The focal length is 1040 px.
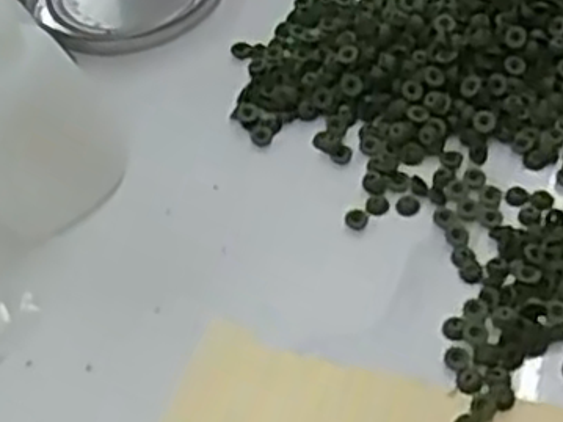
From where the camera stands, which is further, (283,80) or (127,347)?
(283,80)

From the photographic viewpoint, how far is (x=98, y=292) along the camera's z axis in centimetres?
31.1

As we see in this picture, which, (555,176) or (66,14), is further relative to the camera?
(66,14)

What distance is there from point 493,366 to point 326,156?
0.292 feet

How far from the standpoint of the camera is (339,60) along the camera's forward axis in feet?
1.140

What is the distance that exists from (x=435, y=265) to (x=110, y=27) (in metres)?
0.156

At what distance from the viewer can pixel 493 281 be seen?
0.978 feet

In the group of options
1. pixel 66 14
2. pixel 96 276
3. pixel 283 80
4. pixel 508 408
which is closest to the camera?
pixel 508 408

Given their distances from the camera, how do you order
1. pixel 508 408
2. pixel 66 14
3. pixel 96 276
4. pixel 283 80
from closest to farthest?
1. pixel 508 408
2. pixel 96 276
3. pixel 283 80
4. pixel 66 14

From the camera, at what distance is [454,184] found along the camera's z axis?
12.64 inches

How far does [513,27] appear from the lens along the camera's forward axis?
1.109 ft

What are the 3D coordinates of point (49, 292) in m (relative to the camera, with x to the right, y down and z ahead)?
(-0.069, 0.024, 0.313)

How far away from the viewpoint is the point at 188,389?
0.950 feet

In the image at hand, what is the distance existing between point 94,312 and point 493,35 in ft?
0.510

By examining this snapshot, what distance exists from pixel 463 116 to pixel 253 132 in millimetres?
69

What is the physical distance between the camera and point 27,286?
0.315 meters

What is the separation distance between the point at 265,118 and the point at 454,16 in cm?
7.2

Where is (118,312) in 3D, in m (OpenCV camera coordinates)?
(-0.048, 0.030, 0.308)

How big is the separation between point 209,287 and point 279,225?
3.0cm

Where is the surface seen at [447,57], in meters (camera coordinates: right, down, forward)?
(0.054, -0.050, 0.334)

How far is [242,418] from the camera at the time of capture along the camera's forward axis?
0.283 meters

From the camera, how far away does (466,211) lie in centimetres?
31.5

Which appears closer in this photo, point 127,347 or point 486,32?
point 127,347
